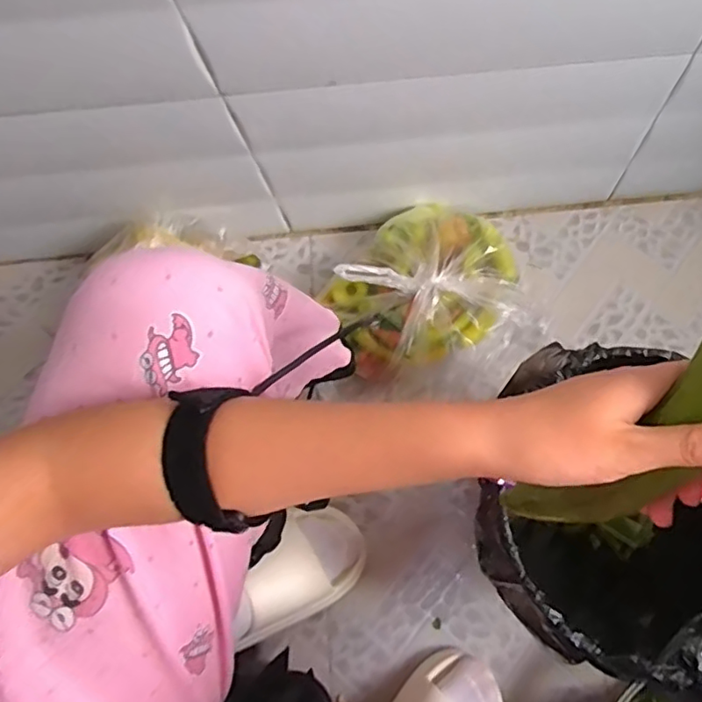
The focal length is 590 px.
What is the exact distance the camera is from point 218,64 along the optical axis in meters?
0.505

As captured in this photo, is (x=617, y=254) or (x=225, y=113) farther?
(x=617, y=254)

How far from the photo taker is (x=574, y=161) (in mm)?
694

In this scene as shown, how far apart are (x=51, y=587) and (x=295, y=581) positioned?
303mm

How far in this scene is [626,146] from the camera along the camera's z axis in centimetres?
65.4

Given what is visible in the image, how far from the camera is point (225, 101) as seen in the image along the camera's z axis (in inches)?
21.86

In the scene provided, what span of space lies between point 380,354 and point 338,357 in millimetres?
123

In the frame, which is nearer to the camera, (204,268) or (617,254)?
(204,268)

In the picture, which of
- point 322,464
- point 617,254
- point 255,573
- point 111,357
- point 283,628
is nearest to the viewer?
point 322,464

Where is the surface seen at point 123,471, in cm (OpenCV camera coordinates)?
(-10.4, 5.4, 29.9)

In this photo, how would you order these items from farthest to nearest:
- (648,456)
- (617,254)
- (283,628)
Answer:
1. (617,254)
2. (283,628)
3. (648,456)

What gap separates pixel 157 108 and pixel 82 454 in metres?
0.393

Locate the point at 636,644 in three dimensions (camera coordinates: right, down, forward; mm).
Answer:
(212, 214, 428)

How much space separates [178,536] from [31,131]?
43.1cm

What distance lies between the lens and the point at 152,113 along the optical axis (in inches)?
22.98

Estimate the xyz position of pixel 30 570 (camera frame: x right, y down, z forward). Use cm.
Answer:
(-18.1, 12.4, 38.1)

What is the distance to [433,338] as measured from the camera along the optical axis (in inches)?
27.63

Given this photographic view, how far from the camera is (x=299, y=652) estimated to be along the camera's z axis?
688mm

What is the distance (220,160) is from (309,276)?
199 mm

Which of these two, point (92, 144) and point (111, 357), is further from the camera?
point (92, 144)

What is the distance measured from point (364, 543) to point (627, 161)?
561 mm

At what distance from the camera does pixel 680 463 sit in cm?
25.6

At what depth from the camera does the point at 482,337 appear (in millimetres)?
723
